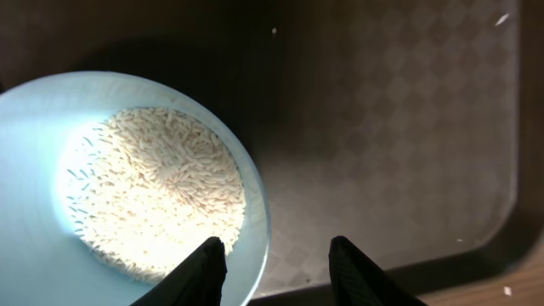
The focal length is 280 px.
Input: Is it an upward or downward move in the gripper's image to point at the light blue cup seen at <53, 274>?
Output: down
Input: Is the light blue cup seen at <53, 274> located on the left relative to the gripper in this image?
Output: yes
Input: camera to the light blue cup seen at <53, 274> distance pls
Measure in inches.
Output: 4.8
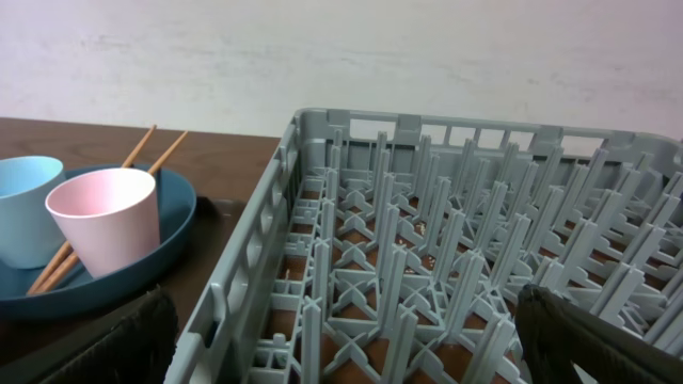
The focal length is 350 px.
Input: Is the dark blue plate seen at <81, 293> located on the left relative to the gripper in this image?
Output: yes
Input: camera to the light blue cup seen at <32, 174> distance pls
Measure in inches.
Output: 12.3
